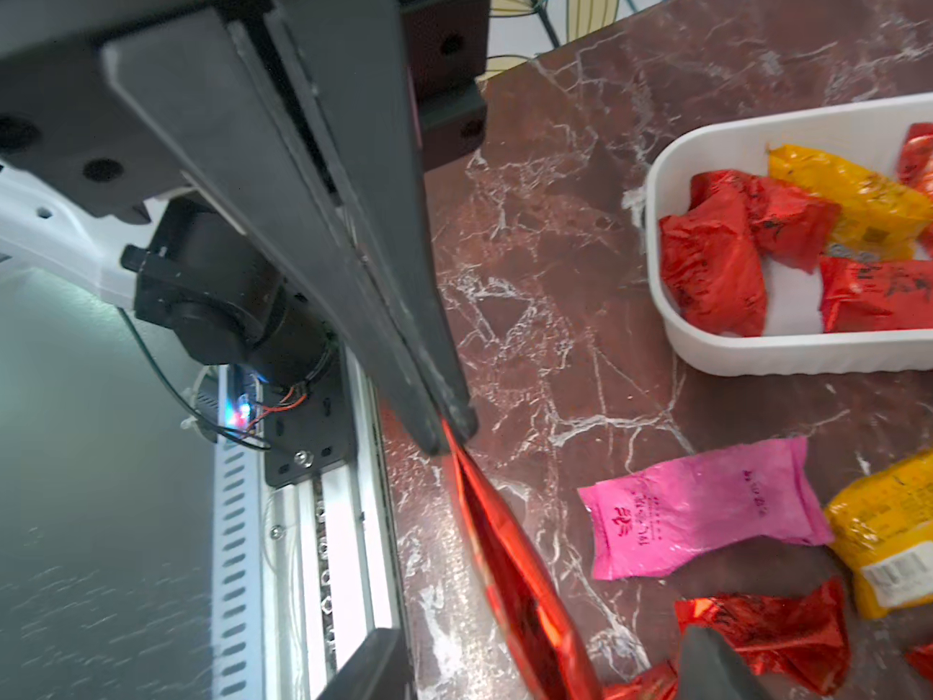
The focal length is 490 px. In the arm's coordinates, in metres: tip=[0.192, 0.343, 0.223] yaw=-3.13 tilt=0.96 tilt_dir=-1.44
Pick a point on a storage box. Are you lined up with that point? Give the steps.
Storage box: at (870, 353)
Going straight down, the gripper lands at: (541, 652)
Error right in the picture ≈ 0.160 m
Error up in the picture ≈ 0.138 m
Picture right, in the arm's axes = (cos(yaw), sin(yaw)) = (cos(-3.13), sin(-3.13)) = (-1.000, -0.012)
Picture up, in the arm's axes = (-sin(yaw), cos(yaw)) = (0.012, -1.000)
Move = error right × picture right + error up × picture up = 0.160 × (-1.000, -0.012) + 0.138 × (0.012, -1.000) = (-0.158, -0.140) m
Target = tip + move = (0.192, 0.343) + (-0.158, -0.140) = (0.034, 0.203) m
Length of the move = √((-0.158)² + (-0.140)²) = 0.211 m
Lined up (within 0.02 m)? 0.211 ≥ 0.02, so no
